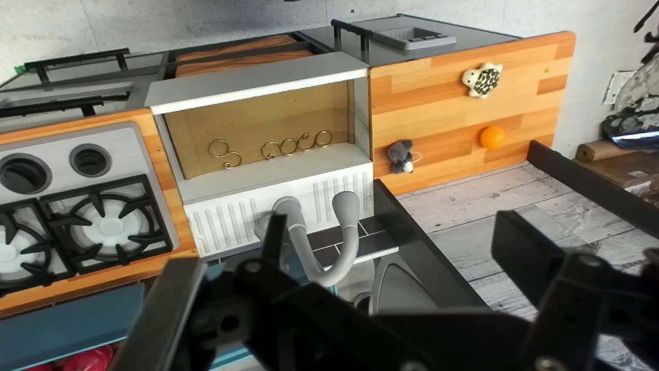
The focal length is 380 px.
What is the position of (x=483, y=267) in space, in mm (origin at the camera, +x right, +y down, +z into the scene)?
(222, 118, 551)

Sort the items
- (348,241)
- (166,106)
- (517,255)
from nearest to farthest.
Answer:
(517,255) → (348,241) → (166,106)

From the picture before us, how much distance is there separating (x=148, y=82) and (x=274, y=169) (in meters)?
0.281

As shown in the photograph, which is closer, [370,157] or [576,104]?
[370,157]

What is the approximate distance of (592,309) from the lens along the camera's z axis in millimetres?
90

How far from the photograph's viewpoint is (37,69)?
0.780 metres

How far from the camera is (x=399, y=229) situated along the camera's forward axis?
0.625m

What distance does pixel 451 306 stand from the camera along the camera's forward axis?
51.3 centimetres

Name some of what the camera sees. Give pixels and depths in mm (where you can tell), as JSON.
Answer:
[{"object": "grey wood wall", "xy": [464, 232], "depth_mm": 621}, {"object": "dark post", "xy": [423, 253], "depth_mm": 561}, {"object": "wooden countertop", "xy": [437, 113], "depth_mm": 653}, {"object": "grey toy", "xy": [399, 156], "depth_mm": 655}, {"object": "white sink", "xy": [411, 287]}]

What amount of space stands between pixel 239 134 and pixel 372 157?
234mm

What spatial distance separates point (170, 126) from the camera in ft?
1.978

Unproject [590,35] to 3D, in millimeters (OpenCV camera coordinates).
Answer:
(998, -582, 1456)

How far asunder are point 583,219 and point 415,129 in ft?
1.022

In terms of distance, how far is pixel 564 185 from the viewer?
706 millimetres

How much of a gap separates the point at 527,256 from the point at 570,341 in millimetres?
61

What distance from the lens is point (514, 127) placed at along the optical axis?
726mm

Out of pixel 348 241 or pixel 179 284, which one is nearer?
pixel 179 284

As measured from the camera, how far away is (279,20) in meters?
1.044
